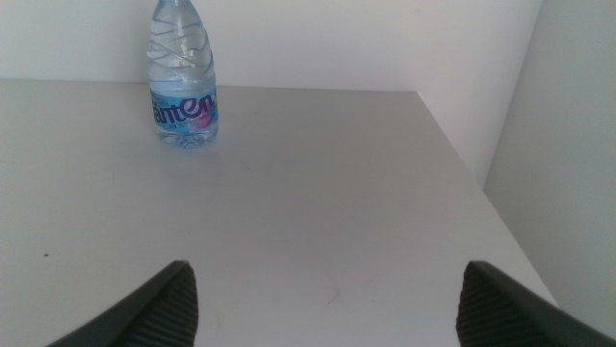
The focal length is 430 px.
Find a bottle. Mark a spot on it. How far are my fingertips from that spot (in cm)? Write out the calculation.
Where the fingertips would meet: at (328, 293), depth ≈ 11.9 cm
Bottle: at (180, 58), depth ≈ 42.5 cm
Forward = object depth - fingertip depth = 42.5 - 11.9 = 30.6 cm
Right of the fingertips ≈ -12.5 cm
Down from the fingertips ≈ -14.6 cm
Distance = √(forward² + right² + down²) = √(30.6² + (-12.5)² + (-14.6)²) = 36.1 cm
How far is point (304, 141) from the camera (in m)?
0.510
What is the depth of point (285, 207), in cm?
39.4
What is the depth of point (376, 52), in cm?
62.5
